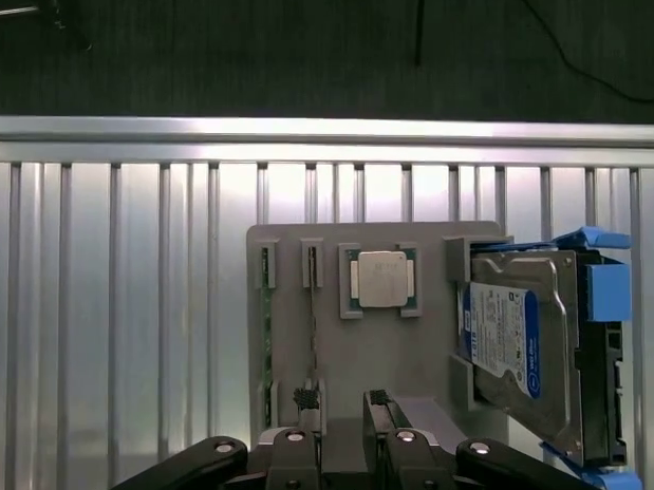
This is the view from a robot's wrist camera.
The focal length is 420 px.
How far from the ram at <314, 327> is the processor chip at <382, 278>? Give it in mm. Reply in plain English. It comes to 66 mm.
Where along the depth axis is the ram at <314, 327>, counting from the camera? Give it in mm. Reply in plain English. It's 327 mm away.
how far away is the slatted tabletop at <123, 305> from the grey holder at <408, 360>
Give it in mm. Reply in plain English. Straight line: 234 mm.
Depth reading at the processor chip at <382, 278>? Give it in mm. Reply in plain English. Somewhere near 323 mm.
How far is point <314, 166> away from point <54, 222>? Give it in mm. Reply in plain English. Looks like 216 mm.
